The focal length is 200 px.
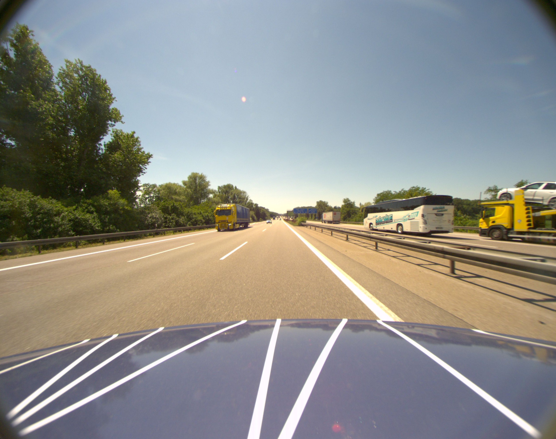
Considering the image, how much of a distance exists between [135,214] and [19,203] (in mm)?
9888

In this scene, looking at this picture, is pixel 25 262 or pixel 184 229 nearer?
pixel 25 262

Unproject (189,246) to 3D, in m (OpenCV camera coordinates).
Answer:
(-6.01, 1.65, 13.10)

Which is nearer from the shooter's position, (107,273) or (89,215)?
(107,273)

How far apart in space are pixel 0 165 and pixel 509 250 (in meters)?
41.3

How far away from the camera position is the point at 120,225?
63.4 ft

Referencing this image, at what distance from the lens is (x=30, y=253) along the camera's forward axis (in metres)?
12.0

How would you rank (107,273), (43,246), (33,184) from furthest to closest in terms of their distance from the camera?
(33,184)
(43,246)
(107,273)

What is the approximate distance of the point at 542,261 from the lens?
23.9 feet

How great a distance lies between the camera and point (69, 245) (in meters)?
13.7

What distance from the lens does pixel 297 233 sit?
20.0 meters

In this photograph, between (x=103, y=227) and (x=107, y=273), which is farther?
(x=103, y=227)

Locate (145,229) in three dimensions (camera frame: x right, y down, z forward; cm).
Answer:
(-1572, 92, 2296)

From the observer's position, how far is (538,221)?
12.0m

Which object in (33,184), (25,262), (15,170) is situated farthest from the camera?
(33,184)

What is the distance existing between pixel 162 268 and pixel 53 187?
23202 millimetres

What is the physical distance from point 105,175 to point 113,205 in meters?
4.86

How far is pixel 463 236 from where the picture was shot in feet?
44.2

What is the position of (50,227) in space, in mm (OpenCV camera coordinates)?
(-15742, 369, 13438)

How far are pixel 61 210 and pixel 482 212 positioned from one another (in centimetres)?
3052

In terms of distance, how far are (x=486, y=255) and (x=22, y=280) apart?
673 inches

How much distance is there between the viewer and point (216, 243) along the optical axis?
46.7 feet

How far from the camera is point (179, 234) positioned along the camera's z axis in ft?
81.3
